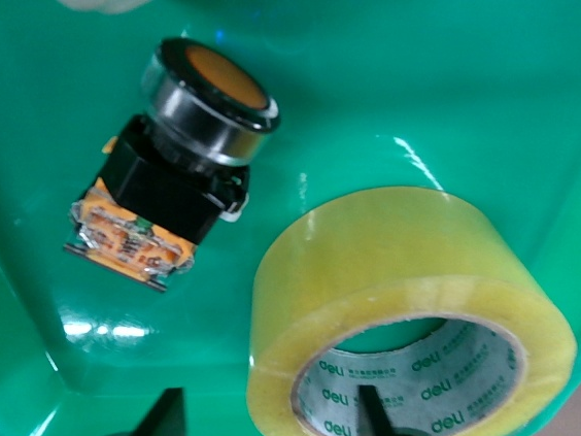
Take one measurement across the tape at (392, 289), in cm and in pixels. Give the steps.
Actual size ≈ 9.2 cm
Edges: (251, 343), (551, 304)
Size in pixels = sqrt((551 - 251)^2 + (343 - 304)^2) = 303 px
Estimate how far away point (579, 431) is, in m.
0.27
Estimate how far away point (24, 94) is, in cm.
11.4
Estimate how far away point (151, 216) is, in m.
0.11
